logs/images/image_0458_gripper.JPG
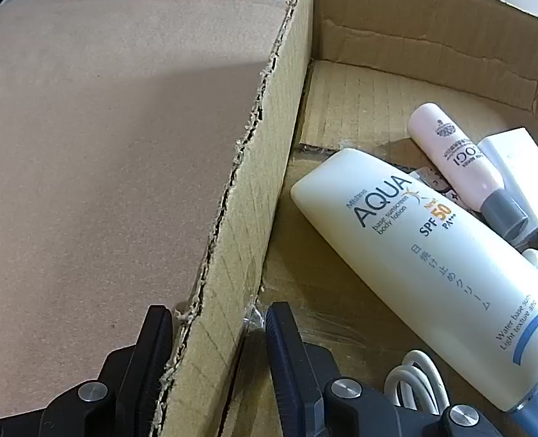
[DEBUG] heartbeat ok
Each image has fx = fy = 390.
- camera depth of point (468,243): 12.0 centimetres
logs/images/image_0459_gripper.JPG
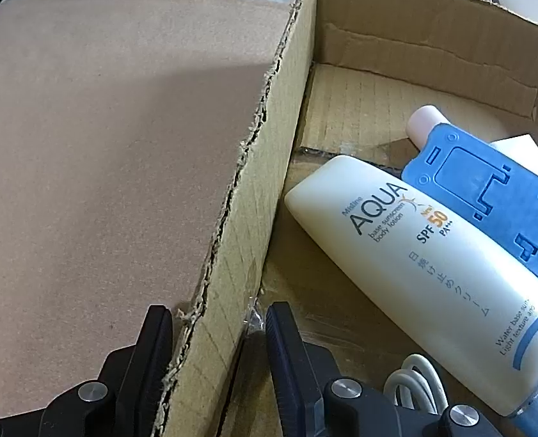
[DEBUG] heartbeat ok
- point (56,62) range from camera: 22.0 centimetres
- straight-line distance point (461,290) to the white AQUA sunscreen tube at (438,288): 0.8 centimetres
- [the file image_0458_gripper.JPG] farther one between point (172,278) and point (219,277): point (172,278)
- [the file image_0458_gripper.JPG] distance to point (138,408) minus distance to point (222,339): -2.2 centimetres
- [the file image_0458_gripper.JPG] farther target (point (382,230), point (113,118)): point (113,118)
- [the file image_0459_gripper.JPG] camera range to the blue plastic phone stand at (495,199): 13.5 centimetres
